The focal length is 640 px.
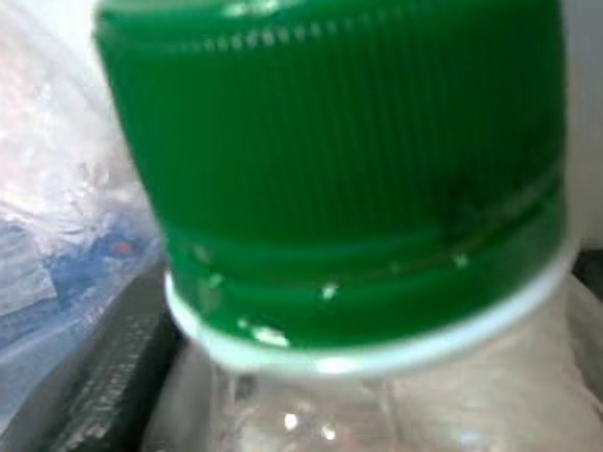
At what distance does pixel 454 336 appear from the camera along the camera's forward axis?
0.061 metres

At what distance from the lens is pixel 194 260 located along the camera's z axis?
0.206ft

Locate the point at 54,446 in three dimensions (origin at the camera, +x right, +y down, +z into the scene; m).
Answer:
(-0.022, 0.020, 0.060)

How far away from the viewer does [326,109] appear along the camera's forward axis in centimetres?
5.4

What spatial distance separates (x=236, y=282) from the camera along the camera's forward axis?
6.1cm

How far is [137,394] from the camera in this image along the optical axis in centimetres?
6.9

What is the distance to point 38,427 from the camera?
0.061 metres

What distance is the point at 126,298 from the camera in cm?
7.1

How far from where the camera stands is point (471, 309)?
6.1 centimetres

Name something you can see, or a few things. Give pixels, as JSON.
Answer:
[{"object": "green cap", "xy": [337, 134]}]
